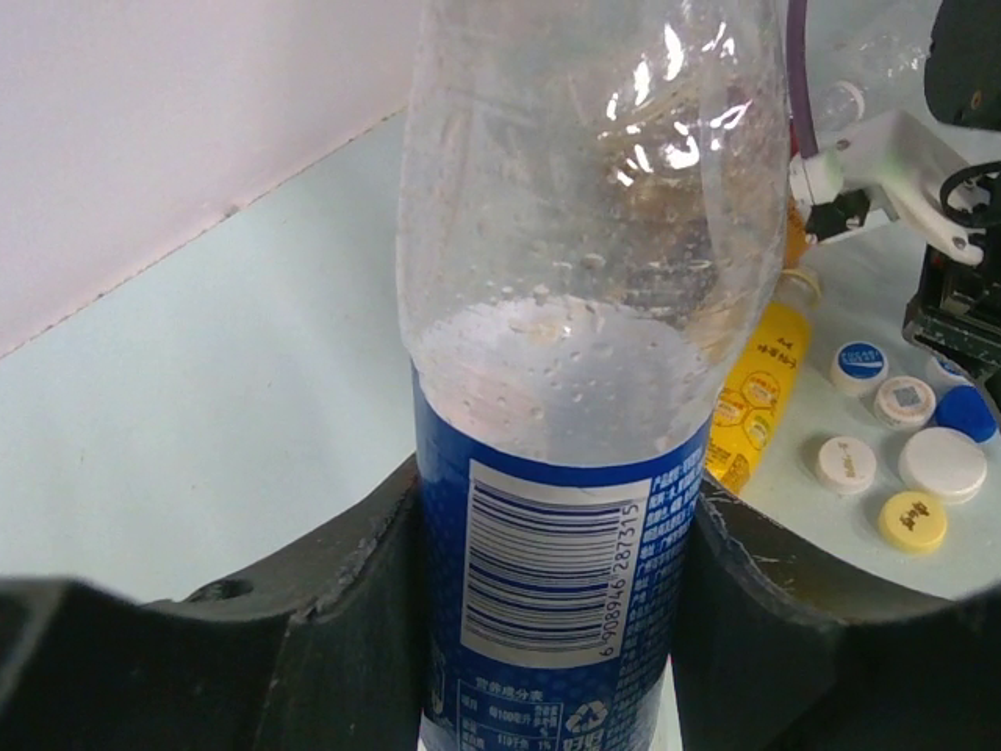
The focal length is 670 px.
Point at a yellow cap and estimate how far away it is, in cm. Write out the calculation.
Location: (914, 520)
Edge pixels: (913, 492), (913, 553)
Span in the image = 553 - 492 = 61 px
Real span ≈ 3.0 cm
Depth = focal length * real span / span in the image = 670 * 3.0 / 61 = 33.0 cm
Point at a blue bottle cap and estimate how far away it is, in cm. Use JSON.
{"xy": [964, 415], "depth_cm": 35.5}
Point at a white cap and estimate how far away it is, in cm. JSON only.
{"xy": [940, 465], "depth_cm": 34.3}
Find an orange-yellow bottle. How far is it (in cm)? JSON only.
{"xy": [762, 379], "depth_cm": 35.5}
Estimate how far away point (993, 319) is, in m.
0.261
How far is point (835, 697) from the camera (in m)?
0.053
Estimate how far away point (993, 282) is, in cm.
24.8
